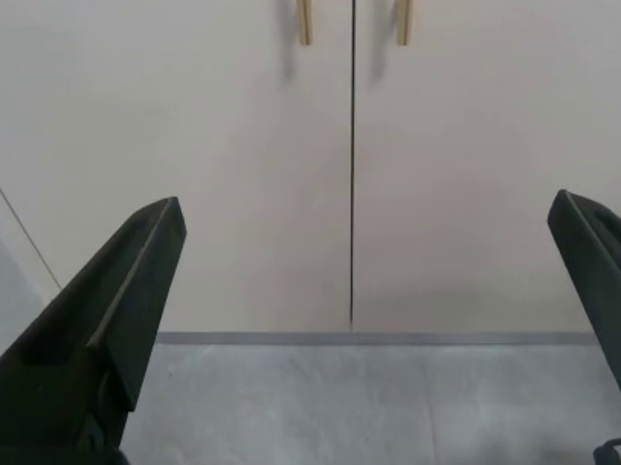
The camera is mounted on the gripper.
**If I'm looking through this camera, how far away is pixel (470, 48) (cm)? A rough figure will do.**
Around 41 cm

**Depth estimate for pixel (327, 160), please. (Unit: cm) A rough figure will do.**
Around 49 cm

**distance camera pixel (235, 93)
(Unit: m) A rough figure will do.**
Around 0.45 m

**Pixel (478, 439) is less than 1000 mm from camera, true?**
Yes

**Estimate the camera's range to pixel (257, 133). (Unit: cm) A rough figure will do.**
Around 47 cm

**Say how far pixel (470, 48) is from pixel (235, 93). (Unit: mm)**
Around 206 mm

